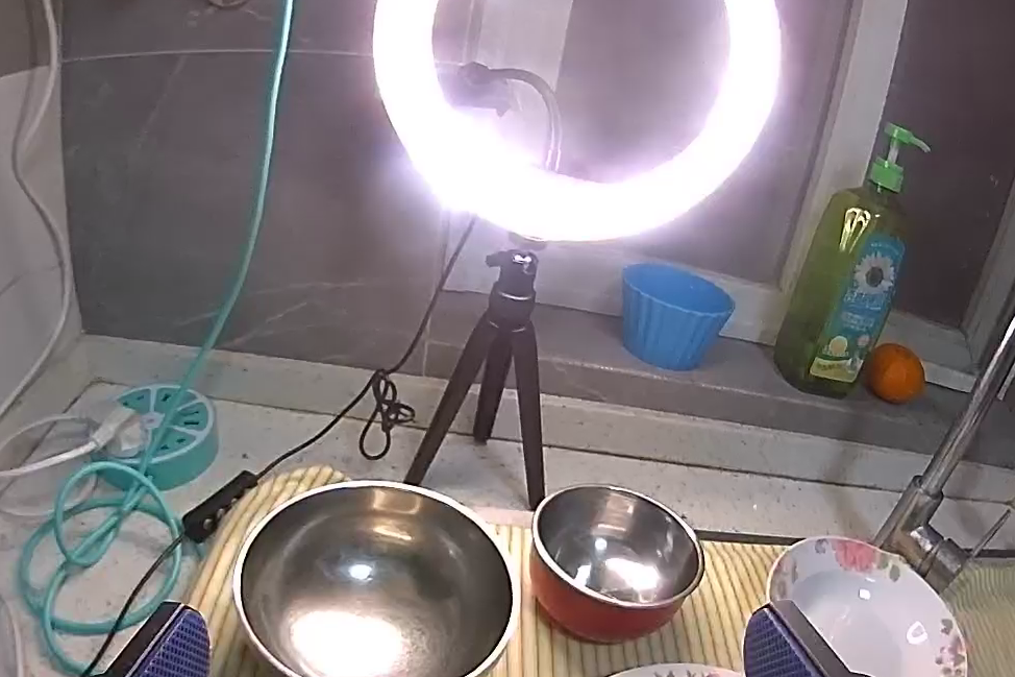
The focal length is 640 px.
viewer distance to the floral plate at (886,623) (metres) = 0.407
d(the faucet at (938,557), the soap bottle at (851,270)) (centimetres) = 27.4
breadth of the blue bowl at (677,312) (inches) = 3.7
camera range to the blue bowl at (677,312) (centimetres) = 54.1
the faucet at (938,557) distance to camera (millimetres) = 439
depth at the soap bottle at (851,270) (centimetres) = 51.8
